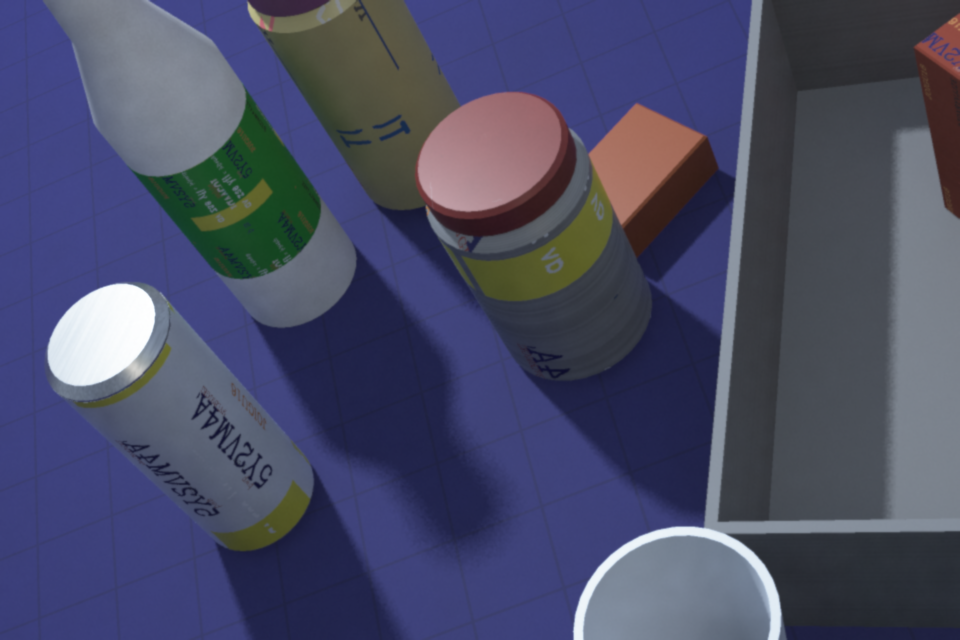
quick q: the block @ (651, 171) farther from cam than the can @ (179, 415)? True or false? true
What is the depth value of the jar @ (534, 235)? 57.9 cm
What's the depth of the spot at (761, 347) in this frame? 59.5 cm
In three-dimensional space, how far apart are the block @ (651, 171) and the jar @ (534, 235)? 11.6 cm
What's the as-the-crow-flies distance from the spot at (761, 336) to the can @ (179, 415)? 22.3 cm
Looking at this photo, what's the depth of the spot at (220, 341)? 74.4 cm
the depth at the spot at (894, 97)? 68.0 cm
